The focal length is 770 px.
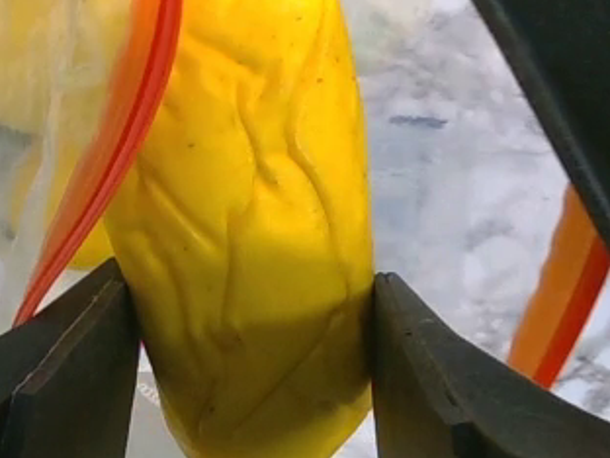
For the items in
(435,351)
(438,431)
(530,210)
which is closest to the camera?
(438,431)

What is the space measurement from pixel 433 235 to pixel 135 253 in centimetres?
41.1

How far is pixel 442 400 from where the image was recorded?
8.5cm

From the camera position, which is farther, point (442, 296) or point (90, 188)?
point (442, 296)

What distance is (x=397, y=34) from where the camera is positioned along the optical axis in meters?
0.495

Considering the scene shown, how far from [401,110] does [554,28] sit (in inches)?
15.34

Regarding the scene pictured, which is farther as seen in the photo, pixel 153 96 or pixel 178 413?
pixel 178 413

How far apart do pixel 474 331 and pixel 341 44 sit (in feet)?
1.548

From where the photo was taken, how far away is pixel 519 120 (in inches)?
22.91

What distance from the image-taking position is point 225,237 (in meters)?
0.125

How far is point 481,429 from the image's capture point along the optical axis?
7.4 cm

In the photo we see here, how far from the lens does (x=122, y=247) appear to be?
13.1 cm

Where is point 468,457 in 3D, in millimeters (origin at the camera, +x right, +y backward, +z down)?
(14, -68, 20)

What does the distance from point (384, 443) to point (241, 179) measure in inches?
1.85

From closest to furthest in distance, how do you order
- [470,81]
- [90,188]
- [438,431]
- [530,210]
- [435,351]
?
[438,431] → [435,351] → [90,188] → [470,81] → [530,210]

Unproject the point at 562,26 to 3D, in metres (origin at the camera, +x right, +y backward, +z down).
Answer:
(0.040, -0.118, -0.031)

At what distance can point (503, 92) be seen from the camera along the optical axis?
0.567 m

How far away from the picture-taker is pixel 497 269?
1.910ft

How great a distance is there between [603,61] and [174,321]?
0.265 ft

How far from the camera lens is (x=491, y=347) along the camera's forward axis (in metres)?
0.586

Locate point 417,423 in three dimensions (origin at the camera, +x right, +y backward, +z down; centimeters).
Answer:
(1.3, -9.0, 2.2)

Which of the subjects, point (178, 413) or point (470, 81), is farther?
point (470, 81)

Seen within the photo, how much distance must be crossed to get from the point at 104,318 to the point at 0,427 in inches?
1.55
